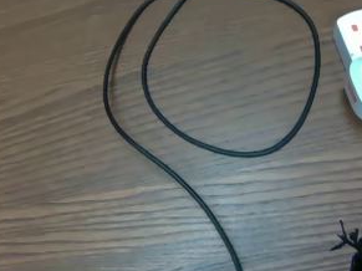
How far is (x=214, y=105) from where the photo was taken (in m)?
0.390

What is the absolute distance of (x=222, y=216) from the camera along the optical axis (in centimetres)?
36.0

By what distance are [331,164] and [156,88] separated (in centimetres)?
17.7

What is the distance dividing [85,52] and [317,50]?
0.239 m

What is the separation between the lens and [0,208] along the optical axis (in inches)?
15.46

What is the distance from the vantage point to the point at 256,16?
0.412 metres

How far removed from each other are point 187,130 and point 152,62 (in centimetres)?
8.3

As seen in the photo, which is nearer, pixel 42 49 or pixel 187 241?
pixel 187 241

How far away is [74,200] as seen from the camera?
1.259 feet

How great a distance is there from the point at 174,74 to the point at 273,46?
10.1 centimetres

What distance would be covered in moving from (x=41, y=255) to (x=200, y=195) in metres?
0.157

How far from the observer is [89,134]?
0.402 meters

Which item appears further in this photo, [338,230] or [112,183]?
[112,183]

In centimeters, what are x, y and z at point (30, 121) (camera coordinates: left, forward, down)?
(15.8, 41.6, -1.5)

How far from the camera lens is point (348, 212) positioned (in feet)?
1.132

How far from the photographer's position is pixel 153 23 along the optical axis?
428 millimetres

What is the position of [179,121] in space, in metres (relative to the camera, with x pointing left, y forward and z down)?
(0.002, 0.391, -0.014)

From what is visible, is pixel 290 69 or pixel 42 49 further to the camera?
pixel 42 49

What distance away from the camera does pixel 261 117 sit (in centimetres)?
38.0

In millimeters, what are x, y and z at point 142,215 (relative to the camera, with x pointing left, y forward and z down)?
(35, 370, 72)

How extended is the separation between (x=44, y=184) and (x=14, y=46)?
0.170m

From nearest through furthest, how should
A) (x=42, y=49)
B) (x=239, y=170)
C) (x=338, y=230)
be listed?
(x=338, y=230) → (x=239, y=170) → (x=42, y=49)

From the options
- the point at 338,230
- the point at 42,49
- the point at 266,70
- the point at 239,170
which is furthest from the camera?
the point at 42,49
